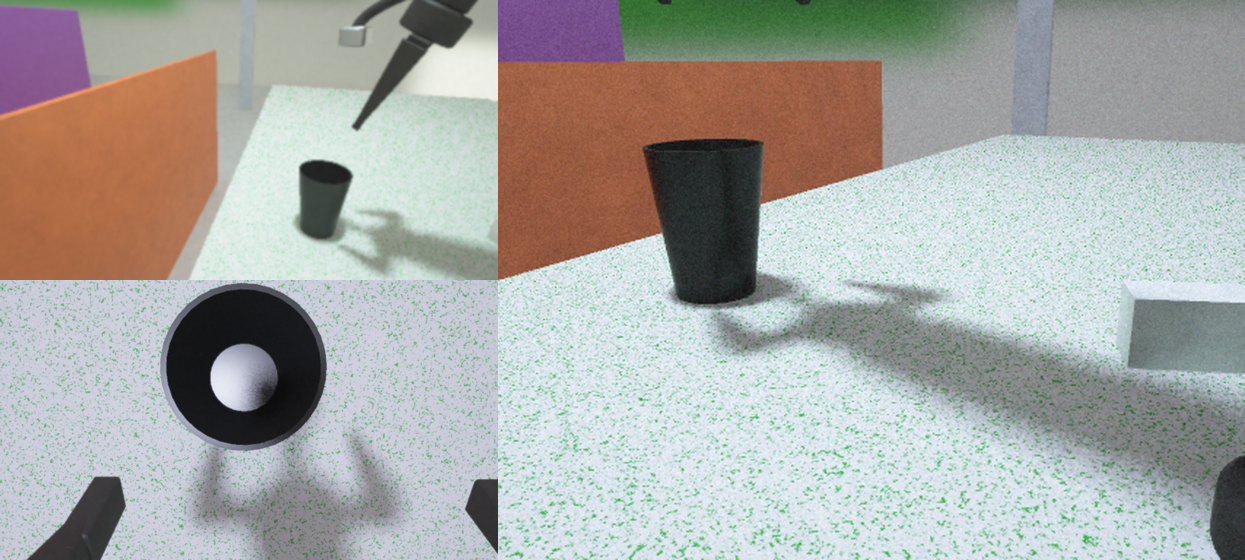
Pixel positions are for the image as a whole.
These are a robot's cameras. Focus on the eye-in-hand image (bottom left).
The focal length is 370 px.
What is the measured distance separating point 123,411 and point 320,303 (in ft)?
0.59

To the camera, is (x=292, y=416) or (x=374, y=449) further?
(x=374, y=449)

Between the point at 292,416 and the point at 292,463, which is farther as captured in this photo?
the point at 292,463

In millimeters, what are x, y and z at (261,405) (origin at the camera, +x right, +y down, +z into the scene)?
(10, -11, 292)

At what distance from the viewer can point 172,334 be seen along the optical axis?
183 millimetres

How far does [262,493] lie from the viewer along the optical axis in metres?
0.30

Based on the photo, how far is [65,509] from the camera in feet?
0.98

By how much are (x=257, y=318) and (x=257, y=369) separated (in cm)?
6.8

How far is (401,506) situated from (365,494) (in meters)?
0.03

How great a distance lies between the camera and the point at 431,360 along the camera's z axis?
0.29 metres

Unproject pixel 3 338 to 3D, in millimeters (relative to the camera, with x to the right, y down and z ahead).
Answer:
(-194, -65, 290)

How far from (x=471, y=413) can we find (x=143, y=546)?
28.9 cm

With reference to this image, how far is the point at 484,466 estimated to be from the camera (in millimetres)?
301

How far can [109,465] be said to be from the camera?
0.30 meters

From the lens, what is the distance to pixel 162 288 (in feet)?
0.94

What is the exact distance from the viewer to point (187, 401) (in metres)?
0.21
